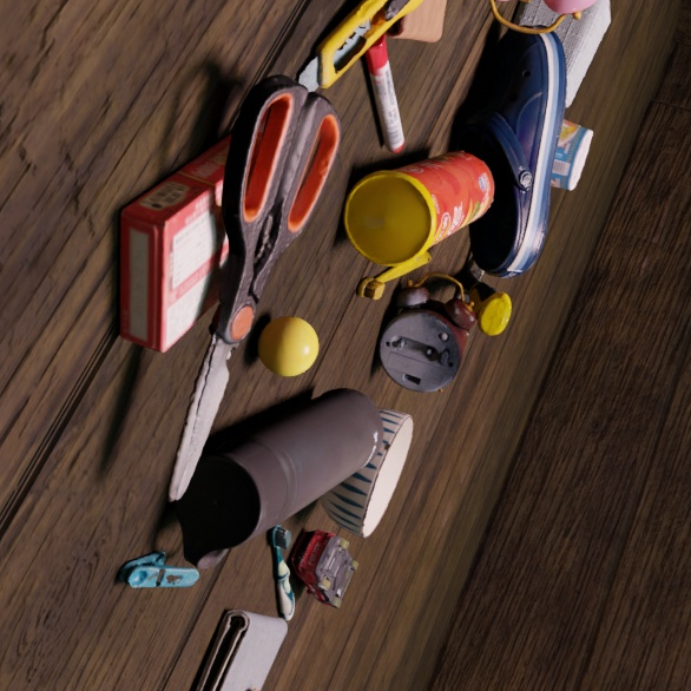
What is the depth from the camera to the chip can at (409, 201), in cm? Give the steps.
Edge pixels: (347, 239), (486, 163)
Real span across the view ≈ 13.1 cm
Span in the image = √((486 - 347)² + (239 - 163)²) = 158 px
Focal length ≈ 1080 px
Distance = focal length · real span / span in the image = 1080 · 13.1 / 158 = 89.5 cm
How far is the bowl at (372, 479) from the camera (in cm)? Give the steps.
Edge pixels: (410, 416), (337, 525)
Real span across the view ≈ 11.8 cm
Span in the image = √((410 - 337)² + (525 - 416)²) = 131 px
Distance = focal length · real span / span in the image = 1080 · 11.8 / 131 = 97.3 cm
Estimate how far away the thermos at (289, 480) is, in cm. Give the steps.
Edge pixels: (177, 519), (376, 406)
Real span across the view ≈ 16.4 cm
Span in the image = √((376 - 177)² + (519 - 406)²) = 229 px
Distance = focal length · real span / span in the image = 1080 · 16.4 / 229 = 77.3 cm
